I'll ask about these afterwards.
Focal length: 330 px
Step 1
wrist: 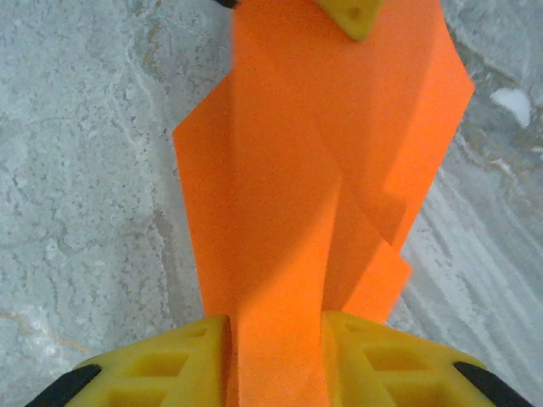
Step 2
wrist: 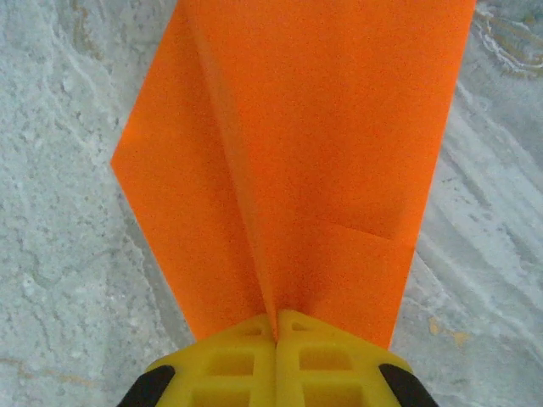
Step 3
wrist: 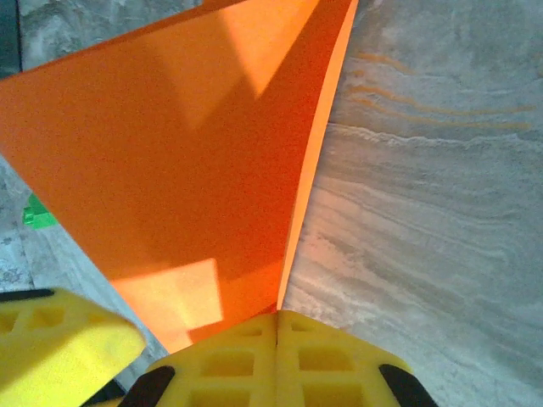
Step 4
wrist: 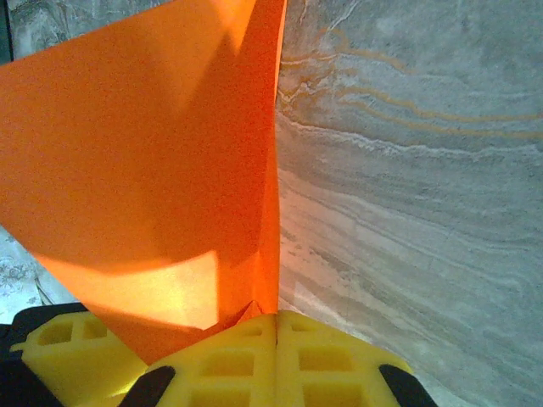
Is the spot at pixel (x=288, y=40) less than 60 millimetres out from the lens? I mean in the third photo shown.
No
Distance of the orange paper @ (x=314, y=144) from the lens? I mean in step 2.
About 103 millimetres
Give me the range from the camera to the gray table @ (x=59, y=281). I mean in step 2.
About 102 millimetres
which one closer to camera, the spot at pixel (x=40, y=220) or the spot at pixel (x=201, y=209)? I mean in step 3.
The spot at pixel (x=201, y=209)
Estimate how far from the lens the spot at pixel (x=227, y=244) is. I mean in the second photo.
About 100 millimetres
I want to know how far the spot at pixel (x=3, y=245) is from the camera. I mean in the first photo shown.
About 110 millimetres
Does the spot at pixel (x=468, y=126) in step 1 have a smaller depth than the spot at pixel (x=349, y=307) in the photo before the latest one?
No
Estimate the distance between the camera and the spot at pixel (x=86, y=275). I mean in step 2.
About 102 millimetres
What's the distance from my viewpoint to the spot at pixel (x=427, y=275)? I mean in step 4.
About 79 millimetres
